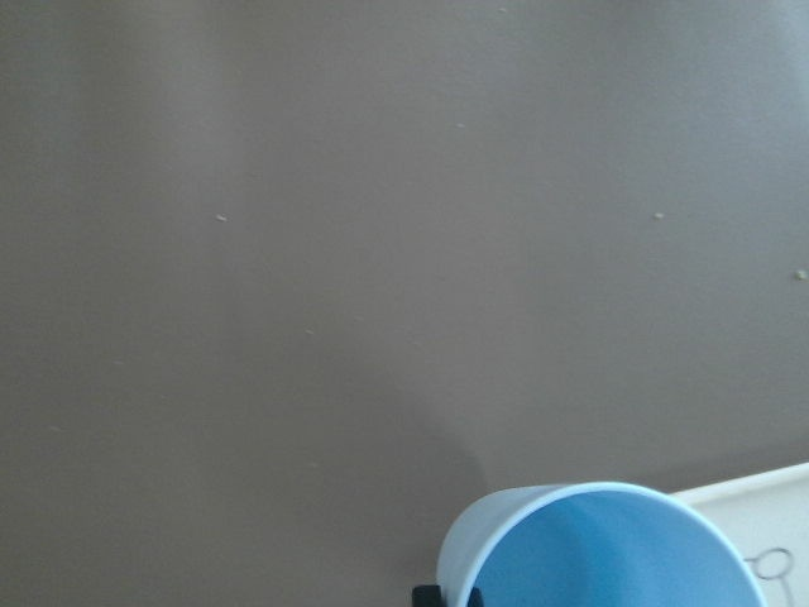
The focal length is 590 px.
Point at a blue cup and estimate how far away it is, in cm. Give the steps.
Location: (604, 544)
Edges: (444, 544), (731, 544)
Size in pixels = 731 - 444 = 287 px
Actual size: about 9.7 cm
Distance from the camera = focal length * actual size / size in pixels = 590 * 9.7 / 287 = 19.9 cm
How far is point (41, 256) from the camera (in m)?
0.23
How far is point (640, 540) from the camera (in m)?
0.20
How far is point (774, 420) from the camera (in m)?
0.27
